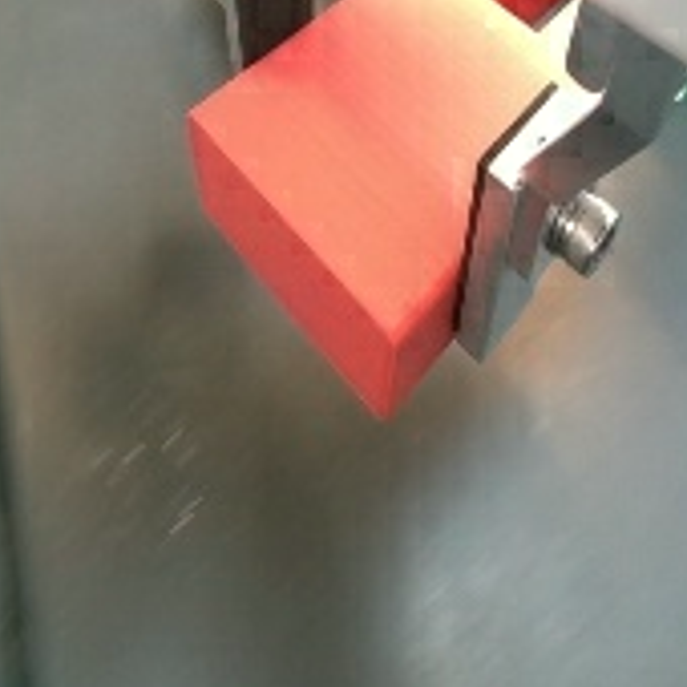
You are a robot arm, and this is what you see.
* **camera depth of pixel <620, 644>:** 19.2 cm
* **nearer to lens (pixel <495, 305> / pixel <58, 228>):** pixel <495, 305>
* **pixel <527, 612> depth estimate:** 19.5 cm
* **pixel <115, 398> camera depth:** 21.7 cm
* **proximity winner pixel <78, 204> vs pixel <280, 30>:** pixel <280, 30>
